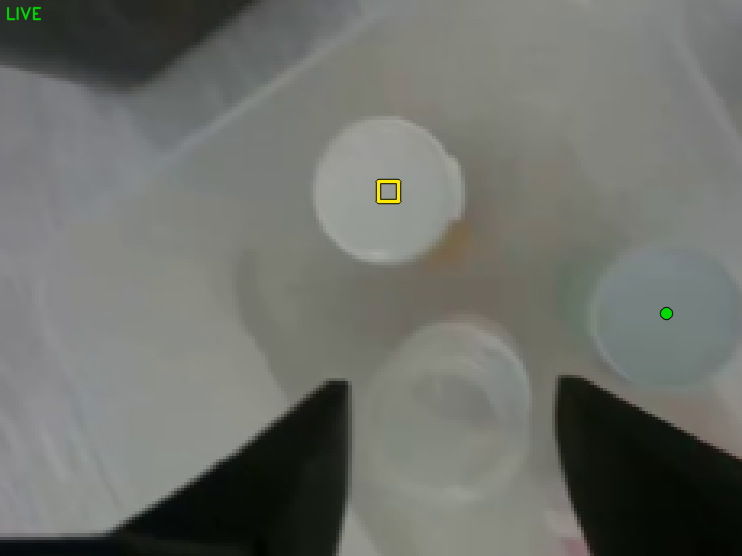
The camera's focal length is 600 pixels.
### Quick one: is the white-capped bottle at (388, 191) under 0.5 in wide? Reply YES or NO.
NO

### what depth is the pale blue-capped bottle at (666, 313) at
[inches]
Roughly 4.1 in

